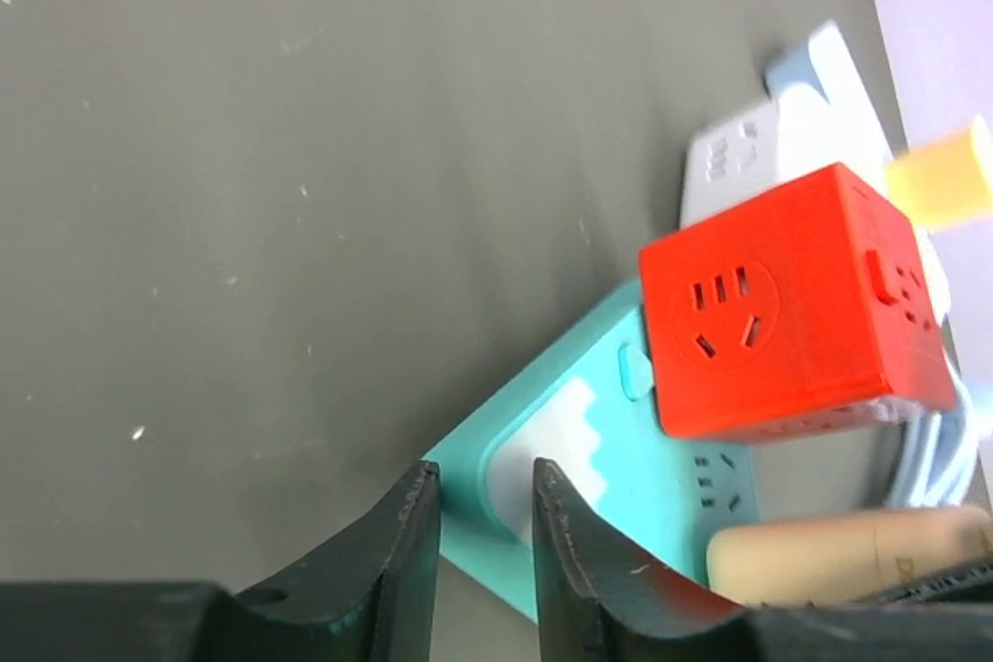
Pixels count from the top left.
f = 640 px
Suppose you trimmed away the left half of the picture. Would most of the yellow plug at (941, 184) remain?
Answer: yes
Does the right side of the frame lie nearer to the yellow plug at (941, 184) than the left side does?
Answer: yes
Suppose you list the objects from nearest to farthest relative to the camera. Is the yellow plug at (941, 184) listed earlier than the teal power strip at (669, 492)?
Answer: no
